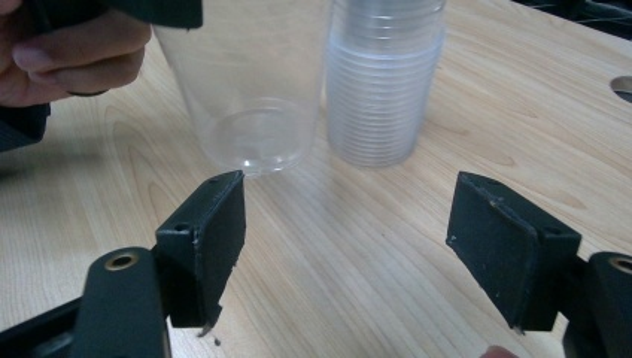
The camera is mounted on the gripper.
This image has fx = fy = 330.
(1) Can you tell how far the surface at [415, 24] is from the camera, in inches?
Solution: 6.5 in
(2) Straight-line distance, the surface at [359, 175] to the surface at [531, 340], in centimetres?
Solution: 13.8 cm
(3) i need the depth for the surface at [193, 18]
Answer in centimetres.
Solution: 7.5 cm
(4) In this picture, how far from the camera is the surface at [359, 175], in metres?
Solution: 0.240 m
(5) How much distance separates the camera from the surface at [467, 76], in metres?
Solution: 0.315 m
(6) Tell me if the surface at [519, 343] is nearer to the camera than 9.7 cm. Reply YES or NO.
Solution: NO
